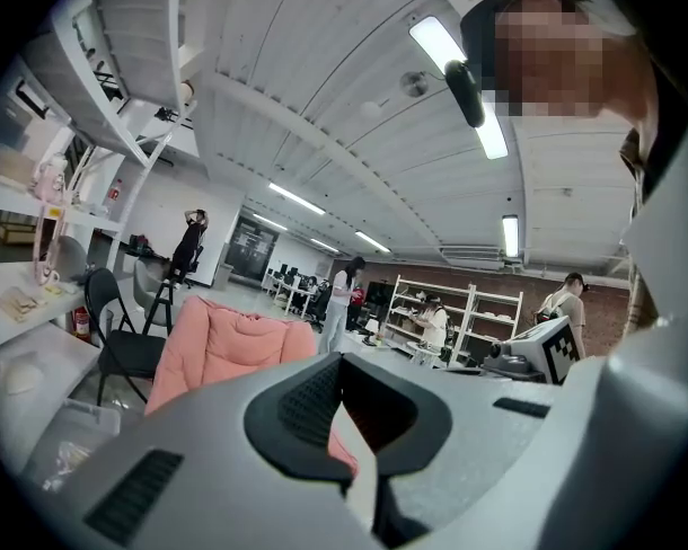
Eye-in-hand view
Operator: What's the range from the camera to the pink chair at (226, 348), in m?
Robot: 0.62 m
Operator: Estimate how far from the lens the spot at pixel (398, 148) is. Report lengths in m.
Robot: 1.73 m
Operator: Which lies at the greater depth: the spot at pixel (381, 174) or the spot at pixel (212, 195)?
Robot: The spot at pixel (212, 195)
